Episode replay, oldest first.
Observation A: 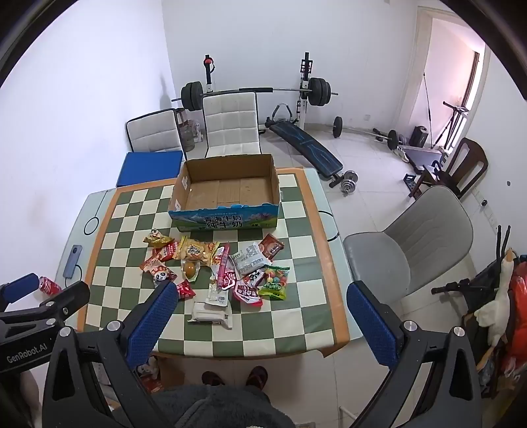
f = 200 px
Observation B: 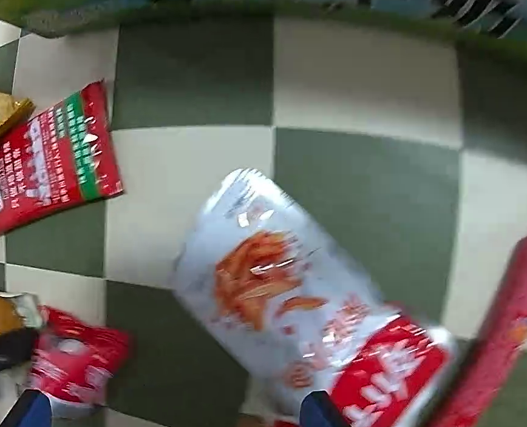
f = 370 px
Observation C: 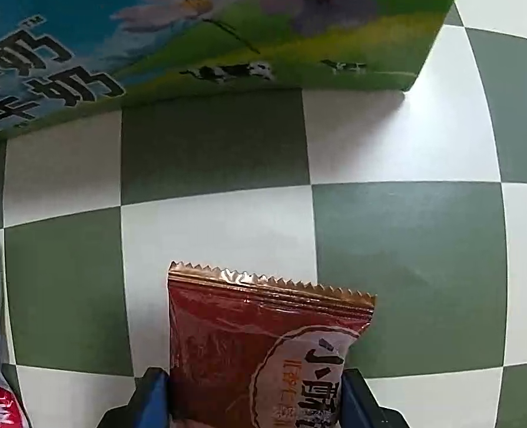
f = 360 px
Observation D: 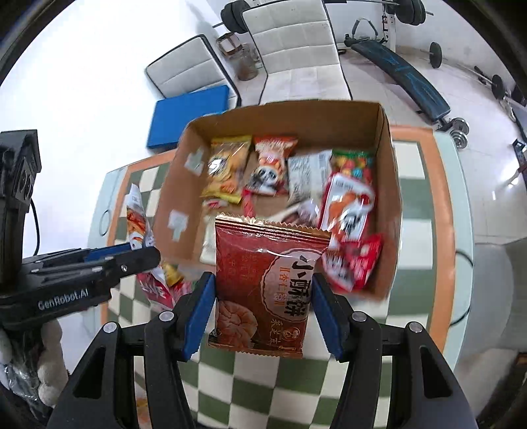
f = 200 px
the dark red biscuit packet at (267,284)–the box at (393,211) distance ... 0.169 meters
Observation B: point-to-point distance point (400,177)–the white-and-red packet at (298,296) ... 0.063 meters
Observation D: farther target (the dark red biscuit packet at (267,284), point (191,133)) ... point (191,133)
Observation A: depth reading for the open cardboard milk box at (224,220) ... 0.604 meters
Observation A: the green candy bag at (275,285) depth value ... 0.512 meters
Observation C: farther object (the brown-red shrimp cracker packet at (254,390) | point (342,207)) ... point (342,207)
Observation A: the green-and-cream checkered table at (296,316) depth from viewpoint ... 0.482 meters
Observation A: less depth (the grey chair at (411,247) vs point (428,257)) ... point (428,257)
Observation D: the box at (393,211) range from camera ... 0.186 meters
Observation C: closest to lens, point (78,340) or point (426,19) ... point (426,19)
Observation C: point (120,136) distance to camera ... 0.155 meters
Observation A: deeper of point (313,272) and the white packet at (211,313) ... point (313,272)
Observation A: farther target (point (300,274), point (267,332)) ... point (300,274)
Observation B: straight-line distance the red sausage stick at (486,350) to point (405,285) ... 0.046 meters
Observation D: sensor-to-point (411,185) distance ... 0.264 meters
